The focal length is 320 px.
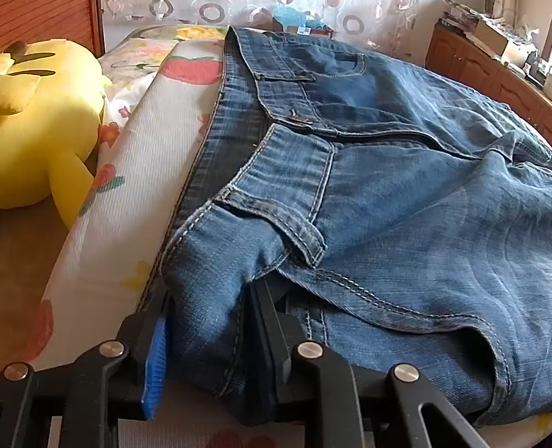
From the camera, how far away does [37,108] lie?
0.310 m

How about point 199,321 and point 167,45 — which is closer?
point 199,321

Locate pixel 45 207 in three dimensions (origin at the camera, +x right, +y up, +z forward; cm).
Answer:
(-32.6, 2.2, 37.2)

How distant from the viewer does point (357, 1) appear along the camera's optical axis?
1.680m

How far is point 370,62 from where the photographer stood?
1.192 feet

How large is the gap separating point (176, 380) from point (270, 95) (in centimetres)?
22.5

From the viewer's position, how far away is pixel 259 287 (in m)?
0.113

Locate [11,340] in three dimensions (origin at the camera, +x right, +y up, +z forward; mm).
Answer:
(-288, -138, 253)

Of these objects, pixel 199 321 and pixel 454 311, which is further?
pixel 454 311

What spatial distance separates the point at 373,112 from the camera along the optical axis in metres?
0.252

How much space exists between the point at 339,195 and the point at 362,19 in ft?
7.041

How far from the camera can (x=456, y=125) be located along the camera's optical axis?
30.7 centimetres

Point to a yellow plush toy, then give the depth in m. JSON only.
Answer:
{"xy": [28, 122], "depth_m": 0.295}

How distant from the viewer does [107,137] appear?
0.468m

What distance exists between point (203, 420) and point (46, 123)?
0.404 metres

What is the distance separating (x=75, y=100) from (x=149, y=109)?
0.284 metres

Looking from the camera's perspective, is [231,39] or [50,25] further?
[50,25]

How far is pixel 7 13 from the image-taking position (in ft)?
1.306

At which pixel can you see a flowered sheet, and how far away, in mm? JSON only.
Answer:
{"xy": [127, 196], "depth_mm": 162}
